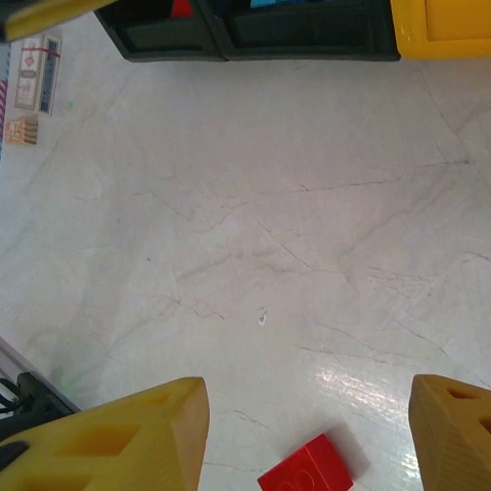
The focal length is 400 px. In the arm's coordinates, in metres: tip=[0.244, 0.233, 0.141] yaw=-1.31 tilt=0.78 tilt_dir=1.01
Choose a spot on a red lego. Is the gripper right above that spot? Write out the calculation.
Red lego: at (311, 473)
Going straight down, the gripper lands at: (454, 333)
Error right in the image ≈ -0.076 m
Error up in the image ≈ -0.080 m
Image right, in the arm's axes = (cos(yaw), sin(yaw)) = (cos(-1.31), sin(-1.31)) = (0.258, -0.966)
Image up, in the arm's axes = (-sin(yaw), cos(yaw)) = (0.966, 0.258)
Move = error right × image right + error up × image up = -0.076 × (0.258, -0.966) + (-0.080) × (0.966, 0.258) = (-0.097, 0.053) m
New position = tip + move = (0.244, 0.233) + (-0.097, 0.053) = (0.147, 0.286) m
Length of the move = √((-0.097)² + 0.053²) = 0.111 m
Lined up (within 0.02 m)? 0.111 ≥ 0.02, so no
